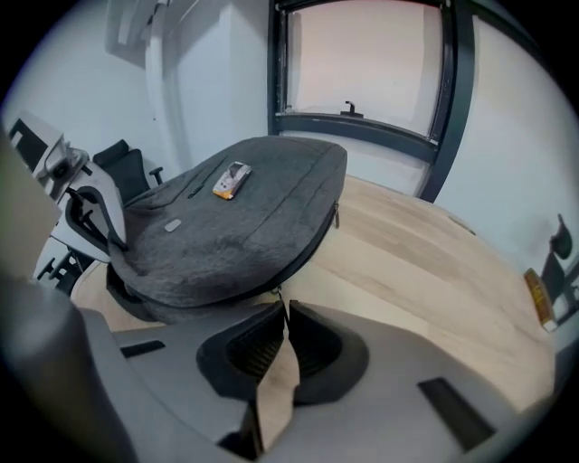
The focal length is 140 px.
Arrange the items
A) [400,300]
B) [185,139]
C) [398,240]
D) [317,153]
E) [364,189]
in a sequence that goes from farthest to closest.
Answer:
[185,139] → [364,189] → [317,153] → [398,240] → [400,300]

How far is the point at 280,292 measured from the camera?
0.133 m

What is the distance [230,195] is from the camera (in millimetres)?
200

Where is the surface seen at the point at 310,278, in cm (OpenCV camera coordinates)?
(2.3, 4.9, 14.6)

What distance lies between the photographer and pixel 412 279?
0.137 meters

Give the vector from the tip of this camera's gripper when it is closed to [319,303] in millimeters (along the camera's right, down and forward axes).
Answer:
(37, 16, 18)

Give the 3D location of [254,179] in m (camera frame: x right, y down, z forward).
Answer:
(-0.060, -0.092, 0.218)

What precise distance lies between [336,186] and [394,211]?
0.167 meters

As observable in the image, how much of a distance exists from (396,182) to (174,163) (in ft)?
4.839

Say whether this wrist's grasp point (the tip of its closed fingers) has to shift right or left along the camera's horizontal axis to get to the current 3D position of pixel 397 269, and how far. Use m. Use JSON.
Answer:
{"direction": "right", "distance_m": 0.149}

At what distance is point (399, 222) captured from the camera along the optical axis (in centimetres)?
22.5

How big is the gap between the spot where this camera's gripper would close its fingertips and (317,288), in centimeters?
4.7

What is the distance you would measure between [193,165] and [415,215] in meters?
1.495

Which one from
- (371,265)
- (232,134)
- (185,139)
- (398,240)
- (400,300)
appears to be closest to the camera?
(400,300)

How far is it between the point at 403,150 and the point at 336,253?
670 millimetres

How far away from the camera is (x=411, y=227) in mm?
214

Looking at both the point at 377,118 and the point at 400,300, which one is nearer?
the point at 400,300

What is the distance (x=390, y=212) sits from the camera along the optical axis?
0.248m

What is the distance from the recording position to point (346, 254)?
0.169 m

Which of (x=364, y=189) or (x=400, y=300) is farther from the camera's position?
(x=364, y=189)

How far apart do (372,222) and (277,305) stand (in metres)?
0.212

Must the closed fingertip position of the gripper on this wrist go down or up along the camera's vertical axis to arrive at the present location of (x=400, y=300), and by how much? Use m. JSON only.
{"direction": "down", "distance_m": 0.023}

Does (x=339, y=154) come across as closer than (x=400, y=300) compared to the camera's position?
No

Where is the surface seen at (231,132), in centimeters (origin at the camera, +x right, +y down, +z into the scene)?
(-33.6, -58.1, 64.1)

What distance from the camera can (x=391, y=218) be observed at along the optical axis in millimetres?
231

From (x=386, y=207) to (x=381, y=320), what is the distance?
0.244 m

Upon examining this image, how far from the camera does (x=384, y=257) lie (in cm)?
16.5
